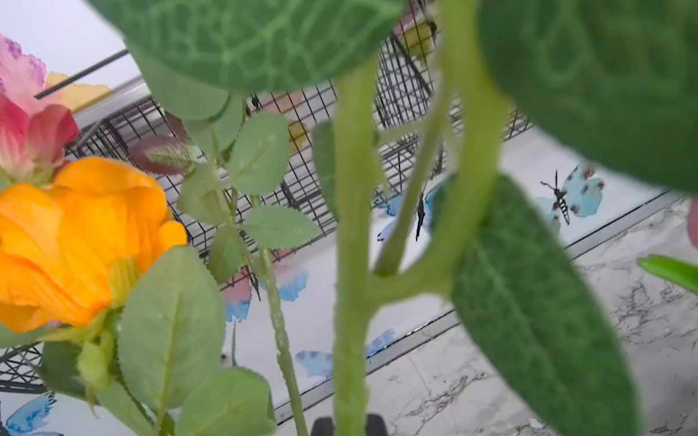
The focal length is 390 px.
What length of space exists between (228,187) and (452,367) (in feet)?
1.299

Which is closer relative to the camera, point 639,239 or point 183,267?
point 183,267

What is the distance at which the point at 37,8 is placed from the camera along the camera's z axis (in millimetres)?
296

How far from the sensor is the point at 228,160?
0.558ft

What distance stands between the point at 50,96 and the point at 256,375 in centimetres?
31.9

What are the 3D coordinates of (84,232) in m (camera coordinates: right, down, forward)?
(-0.097, 0.005, 0.141)

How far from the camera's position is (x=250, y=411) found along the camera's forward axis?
14.0cm

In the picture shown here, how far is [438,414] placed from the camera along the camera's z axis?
0.438m

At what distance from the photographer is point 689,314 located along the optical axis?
1.422 feet

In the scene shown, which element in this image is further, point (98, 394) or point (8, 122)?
point (8, 122)

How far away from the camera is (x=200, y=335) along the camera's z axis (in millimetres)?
154

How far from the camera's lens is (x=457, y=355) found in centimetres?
48.6

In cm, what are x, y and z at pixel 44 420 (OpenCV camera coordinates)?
(-36.6, 22.8, 46.2)

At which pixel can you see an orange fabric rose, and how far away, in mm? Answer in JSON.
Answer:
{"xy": [72, 241], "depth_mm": 139}

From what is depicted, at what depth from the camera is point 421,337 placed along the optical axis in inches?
20.65

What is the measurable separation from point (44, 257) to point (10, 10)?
10.72 inches

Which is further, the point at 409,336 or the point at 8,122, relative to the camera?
the point at 409,336

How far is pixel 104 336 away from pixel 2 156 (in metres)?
0.103
